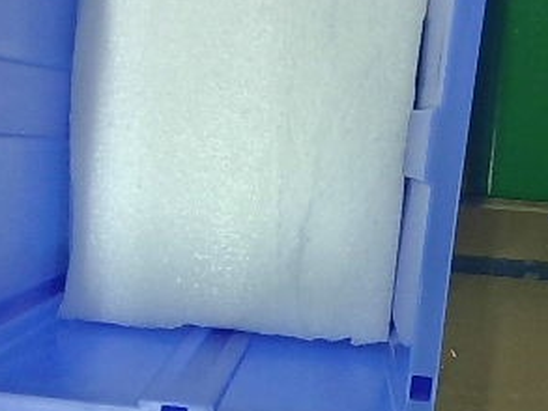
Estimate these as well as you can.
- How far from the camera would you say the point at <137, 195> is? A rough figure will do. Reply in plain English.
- The depth is 44 centimeters.
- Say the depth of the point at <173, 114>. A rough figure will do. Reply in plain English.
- Approximately 44 centimeters.
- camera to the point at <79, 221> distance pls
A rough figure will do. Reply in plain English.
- Depth: 44 centimeters.
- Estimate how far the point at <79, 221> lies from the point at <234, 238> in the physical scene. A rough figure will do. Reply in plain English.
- Estimated: 8 centimeters.
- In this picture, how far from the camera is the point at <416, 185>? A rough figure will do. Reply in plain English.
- Roughly 38 centimeters from the viewpoint.
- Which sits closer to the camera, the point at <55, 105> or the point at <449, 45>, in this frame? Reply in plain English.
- The closer one is the point at <449, 45>.
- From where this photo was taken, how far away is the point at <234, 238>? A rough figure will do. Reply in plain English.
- 44 centimeters or so.
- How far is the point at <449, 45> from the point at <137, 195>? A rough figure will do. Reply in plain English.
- My estimate is 19 centimeters.
